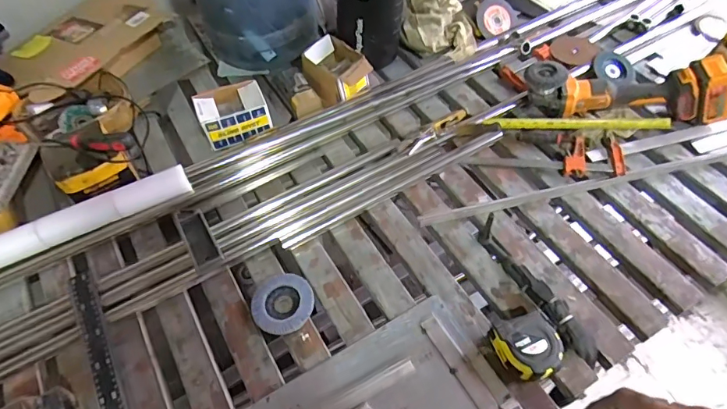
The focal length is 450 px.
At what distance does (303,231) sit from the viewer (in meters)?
0.796

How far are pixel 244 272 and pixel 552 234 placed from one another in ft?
1.726

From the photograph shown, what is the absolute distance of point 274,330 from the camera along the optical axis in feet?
2.269

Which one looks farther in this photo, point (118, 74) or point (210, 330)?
point (118, 74)

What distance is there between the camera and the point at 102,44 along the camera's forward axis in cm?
94.3

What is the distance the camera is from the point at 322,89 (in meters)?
0.942

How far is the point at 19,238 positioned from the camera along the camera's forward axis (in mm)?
705

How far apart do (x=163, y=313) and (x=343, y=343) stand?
29.0 centimetres

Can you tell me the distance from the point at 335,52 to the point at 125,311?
0.621 m

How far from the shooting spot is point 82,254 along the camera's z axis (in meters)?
0.784

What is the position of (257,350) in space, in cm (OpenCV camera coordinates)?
(-15.9, 21.8, 67.5)

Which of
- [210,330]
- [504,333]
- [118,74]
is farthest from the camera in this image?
[118,74]

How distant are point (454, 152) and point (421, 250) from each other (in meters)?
0.213

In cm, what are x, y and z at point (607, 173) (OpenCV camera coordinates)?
(44.6, -5.6, 82.7)

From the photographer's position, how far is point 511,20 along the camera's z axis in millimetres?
1062

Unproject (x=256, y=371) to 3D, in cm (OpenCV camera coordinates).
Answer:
(-15.5, 24.2, 65.5)

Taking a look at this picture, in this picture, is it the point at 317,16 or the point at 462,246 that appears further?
the point at 317,16

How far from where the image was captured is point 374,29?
95.2 cm

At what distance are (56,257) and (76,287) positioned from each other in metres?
0.115

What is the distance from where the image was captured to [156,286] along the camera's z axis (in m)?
0.739

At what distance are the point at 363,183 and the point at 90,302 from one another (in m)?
0.481

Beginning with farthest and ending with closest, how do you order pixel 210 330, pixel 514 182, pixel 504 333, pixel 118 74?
1. pixel 118 74
2. pixel 514 182
3. pixel 210 330
4. pixel 504 333
